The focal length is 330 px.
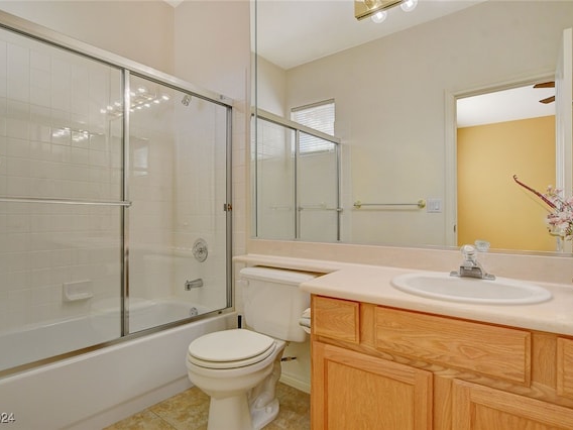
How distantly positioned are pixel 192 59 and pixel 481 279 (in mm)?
2525

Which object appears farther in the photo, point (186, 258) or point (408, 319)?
point (186, 258)

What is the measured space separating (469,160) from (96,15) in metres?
2.52

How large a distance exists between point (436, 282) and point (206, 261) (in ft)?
5.42

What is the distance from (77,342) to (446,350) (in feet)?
6.37

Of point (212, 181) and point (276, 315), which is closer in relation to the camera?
point (276, 315)

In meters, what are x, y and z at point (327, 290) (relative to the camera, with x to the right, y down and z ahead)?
(0.14, 0.27, 1.18)

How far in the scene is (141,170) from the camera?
2379 millimetres

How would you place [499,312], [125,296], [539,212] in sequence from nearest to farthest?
1. [499,312]
2. [539,212]
3. [125,296]

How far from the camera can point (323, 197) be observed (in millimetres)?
1932

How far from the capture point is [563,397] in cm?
84

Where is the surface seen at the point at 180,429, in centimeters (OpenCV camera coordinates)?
(-52, 105, 162)

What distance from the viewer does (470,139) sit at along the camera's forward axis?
1443mm

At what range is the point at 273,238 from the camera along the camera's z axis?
2102 millimetres

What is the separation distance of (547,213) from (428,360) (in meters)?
0.78

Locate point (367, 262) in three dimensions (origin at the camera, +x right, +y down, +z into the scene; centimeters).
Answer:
(40, 24, 167)

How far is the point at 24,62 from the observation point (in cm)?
194

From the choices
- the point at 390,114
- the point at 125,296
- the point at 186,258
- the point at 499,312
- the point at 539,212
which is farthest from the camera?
the point at 186,258

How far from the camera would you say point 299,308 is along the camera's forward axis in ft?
5.43

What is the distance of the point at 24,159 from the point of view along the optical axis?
197cm

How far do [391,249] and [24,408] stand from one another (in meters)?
1.73

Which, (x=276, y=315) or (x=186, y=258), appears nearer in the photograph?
(x=276, y=315)

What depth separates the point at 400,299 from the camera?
104cm
